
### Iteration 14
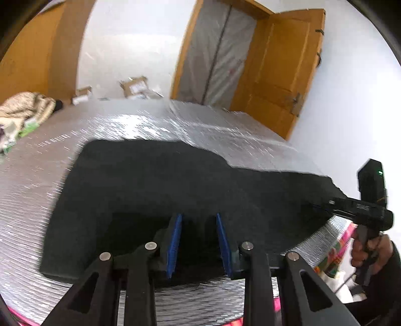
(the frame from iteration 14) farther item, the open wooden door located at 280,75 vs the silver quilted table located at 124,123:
The open wooden door
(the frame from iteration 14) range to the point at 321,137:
85.8 cm

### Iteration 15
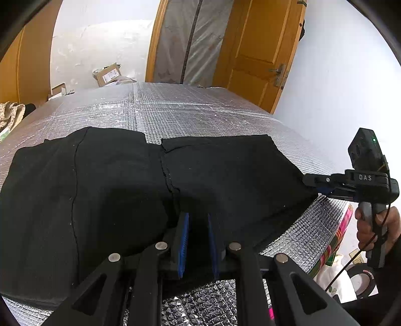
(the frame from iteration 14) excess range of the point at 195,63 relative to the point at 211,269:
125.5 cm
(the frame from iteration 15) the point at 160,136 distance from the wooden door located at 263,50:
125.5 cm

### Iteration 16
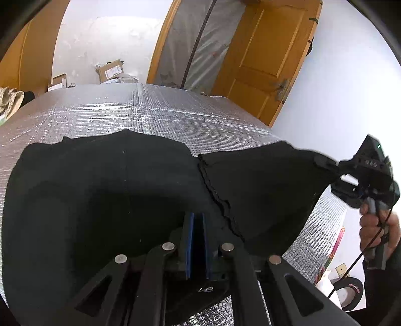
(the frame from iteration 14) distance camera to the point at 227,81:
162.0 cm
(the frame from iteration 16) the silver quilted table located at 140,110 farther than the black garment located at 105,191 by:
18.6 cm

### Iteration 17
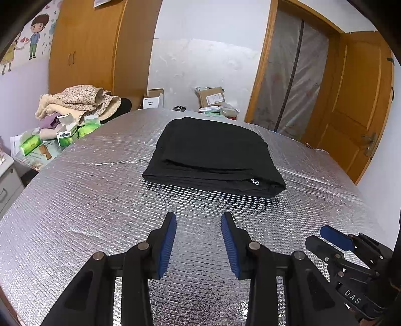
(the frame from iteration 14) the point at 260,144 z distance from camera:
43.0 cm
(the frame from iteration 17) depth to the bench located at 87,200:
17.6 cm
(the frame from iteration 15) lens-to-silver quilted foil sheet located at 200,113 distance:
33.6 cm
